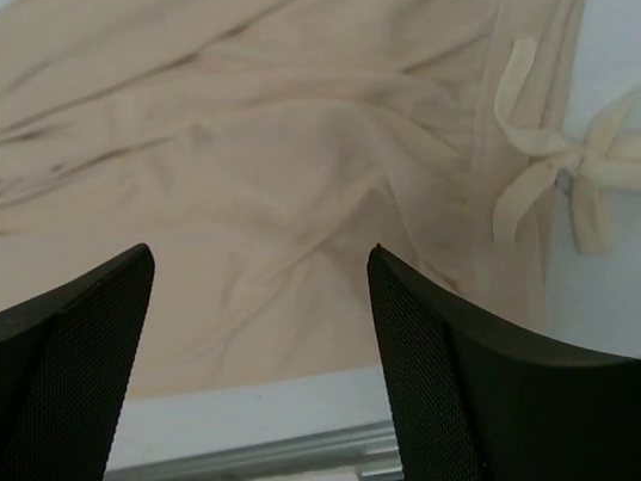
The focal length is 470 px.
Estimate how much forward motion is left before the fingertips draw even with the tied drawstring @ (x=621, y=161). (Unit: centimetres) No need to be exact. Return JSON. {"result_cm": 9}
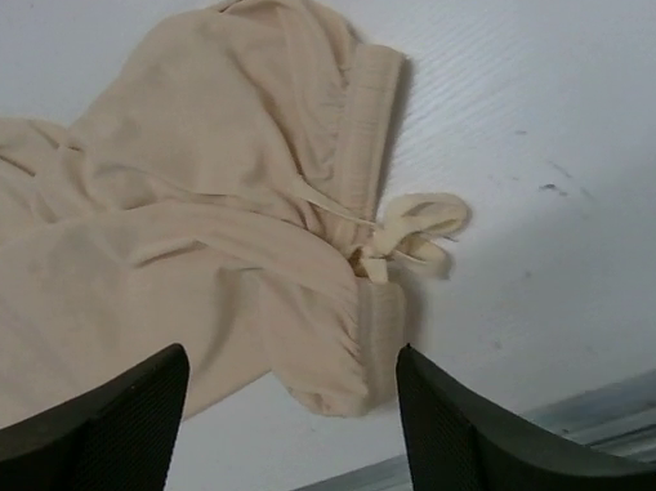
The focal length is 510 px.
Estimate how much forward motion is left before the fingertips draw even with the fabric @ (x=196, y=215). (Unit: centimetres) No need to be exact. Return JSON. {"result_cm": 23}
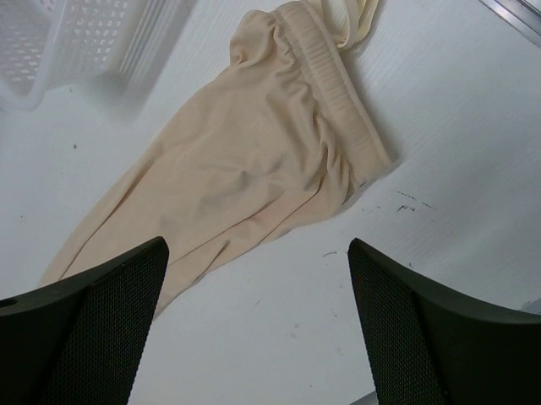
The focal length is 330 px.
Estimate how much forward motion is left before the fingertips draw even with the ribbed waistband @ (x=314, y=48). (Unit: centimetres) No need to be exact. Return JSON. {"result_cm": 17}
